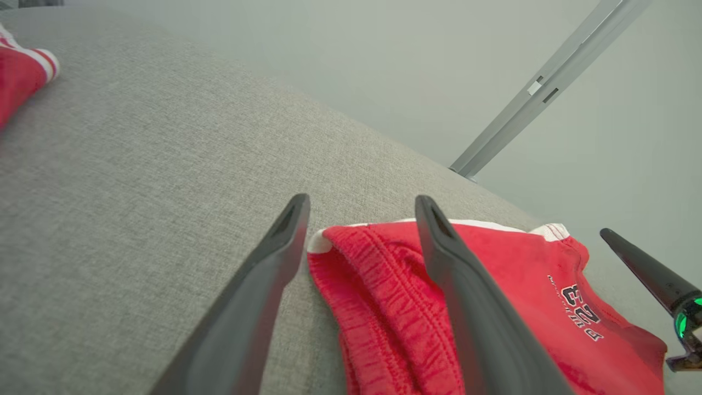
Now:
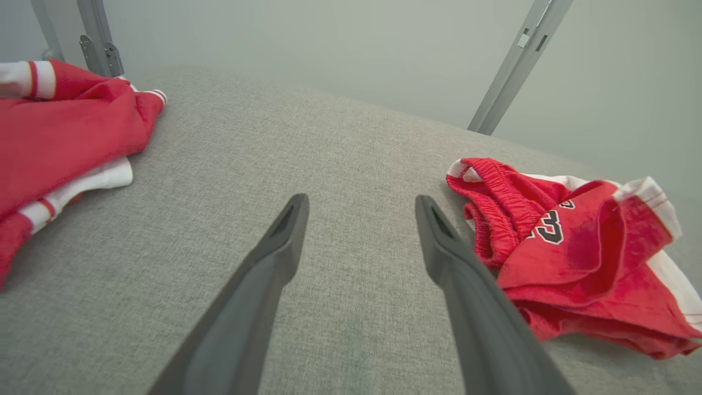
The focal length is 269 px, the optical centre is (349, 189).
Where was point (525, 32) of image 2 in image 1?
[539, 79]
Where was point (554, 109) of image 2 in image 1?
[542, 165]
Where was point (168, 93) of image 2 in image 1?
[73, 55]
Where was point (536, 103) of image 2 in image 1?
[527, 154]
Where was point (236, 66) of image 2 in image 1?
[209, 29]
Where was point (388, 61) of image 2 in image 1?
[389, 71]
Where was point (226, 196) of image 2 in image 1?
[97, 295]
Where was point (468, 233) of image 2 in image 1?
hidden
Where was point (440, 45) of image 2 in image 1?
[449, 70]
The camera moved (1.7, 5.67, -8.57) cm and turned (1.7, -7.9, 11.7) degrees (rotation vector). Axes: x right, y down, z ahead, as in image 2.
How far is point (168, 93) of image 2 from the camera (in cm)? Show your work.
Same point in image 1: (73, 55)
Lens distortion: too large to triangulate
Depth ~ 29.8 cm
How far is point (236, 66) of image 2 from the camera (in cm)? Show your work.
Same point in image 1: (209, 29)
Lens distortion: small
Without the rotation = (209, 29) rotated by (-1.7, 7.9, -11.7) degrees = (229, 75)
Shift in y = 75 - 66 = 9 px, too small to triangulate
Depth ~ 67.3 cm
